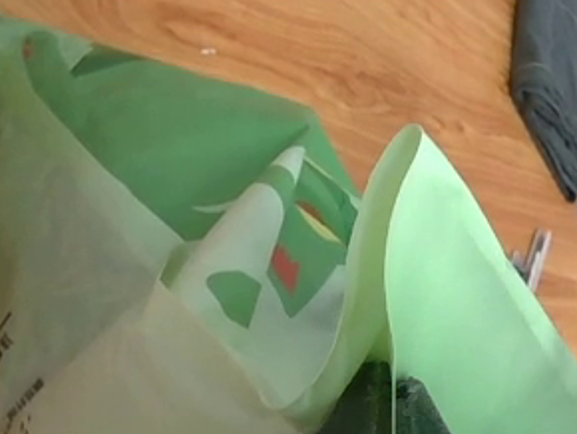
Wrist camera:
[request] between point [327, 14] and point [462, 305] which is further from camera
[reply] point [327, 14]
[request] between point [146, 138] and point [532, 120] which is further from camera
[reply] point [532, 120]
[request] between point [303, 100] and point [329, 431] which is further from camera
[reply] point [303, 100]
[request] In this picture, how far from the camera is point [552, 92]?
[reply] 682 mm
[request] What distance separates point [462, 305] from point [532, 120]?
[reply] 591 mm
